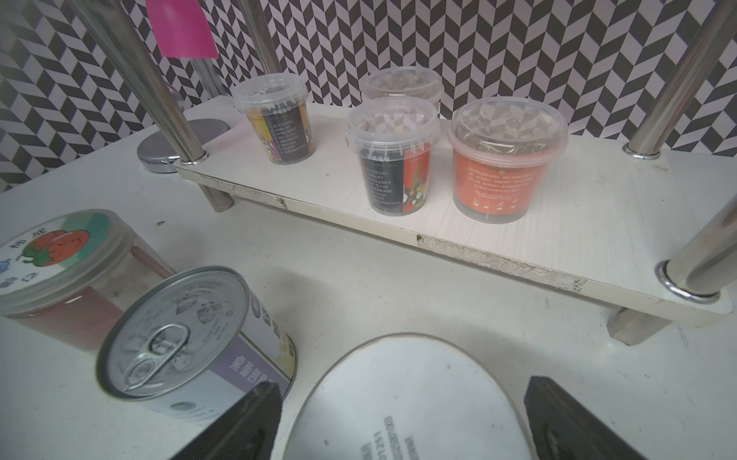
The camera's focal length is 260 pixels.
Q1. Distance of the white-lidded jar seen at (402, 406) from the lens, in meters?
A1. 0.093 m

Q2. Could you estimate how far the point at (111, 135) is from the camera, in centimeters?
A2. 52.7 cm

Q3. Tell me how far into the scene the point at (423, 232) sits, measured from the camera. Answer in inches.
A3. 7.9 in

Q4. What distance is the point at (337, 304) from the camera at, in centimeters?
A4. 23.2 cm

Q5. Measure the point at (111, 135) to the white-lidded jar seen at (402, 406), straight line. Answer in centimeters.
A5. 76.2 cm

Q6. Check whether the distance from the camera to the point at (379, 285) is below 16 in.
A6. yes

